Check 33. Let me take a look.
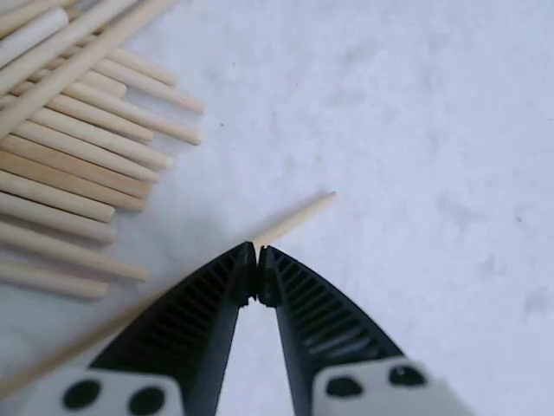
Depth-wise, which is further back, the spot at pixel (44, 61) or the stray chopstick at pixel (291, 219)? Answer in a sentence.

The stray chopstick at pixel (291, 219) is more distant.

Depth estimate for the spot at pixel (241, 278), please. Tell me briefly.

4.5 inches or so.

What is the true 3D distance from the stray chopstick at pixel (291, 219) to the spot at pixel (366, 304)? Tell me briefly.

About 1.8 inches apart.

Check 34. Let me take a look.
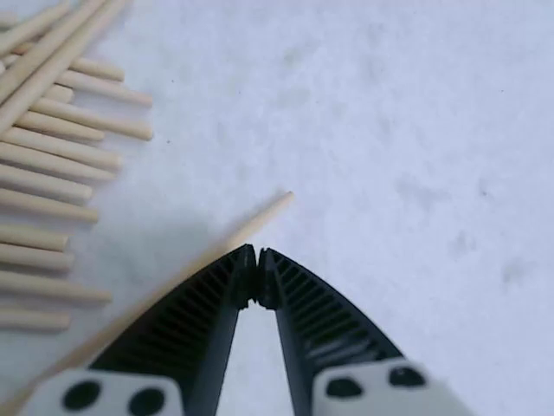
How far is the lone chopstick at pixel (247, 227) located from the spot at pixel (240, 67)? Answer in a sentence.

I'd say 2.4 inches.

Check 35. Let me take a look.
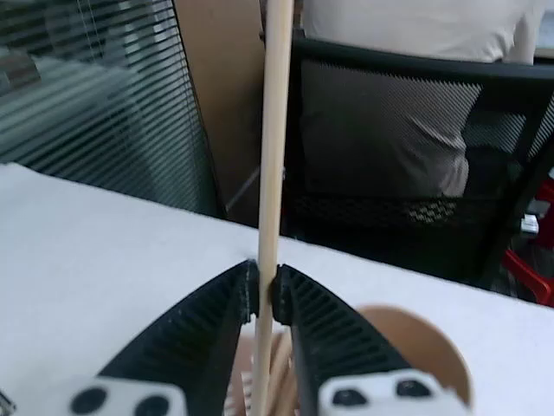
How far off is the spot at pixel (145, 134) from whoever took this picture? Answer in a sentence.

It's roughly 42.8 inches from the lens.

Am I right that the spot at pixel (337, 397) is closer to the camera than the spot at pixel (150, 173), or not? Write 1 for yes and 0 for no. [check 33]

1

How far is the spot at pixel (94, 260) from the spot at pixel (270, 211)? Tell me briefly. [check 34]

Looks like 2.4 inches.

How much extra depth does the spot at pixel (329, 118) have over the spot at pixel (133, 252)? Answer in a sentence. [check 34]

That's about 1.1 inches.

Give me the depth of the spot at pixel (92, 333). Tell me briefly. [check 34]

About 5.0 inches from the camera.

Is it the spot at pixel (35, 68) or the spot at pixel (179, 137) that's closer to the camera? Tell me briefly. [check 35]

The spot at pixel (35, 68).

